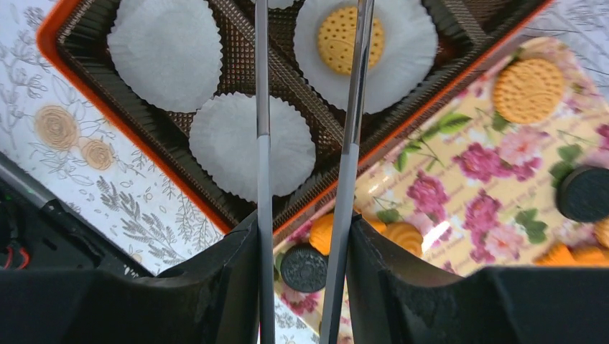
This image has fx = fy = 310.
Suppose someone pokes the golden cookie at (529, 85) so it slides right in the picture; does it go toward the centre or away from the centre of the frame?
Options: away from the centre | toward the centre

away from the centre

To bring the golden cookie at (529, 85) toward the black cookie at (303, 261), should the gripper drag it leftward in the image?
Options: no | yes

yes

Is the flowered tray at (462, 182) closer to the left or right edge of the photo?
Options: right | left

right

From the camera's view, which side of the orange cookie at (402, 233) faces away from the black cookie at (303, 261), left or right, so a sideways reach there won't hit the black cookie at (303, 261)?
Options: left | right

right

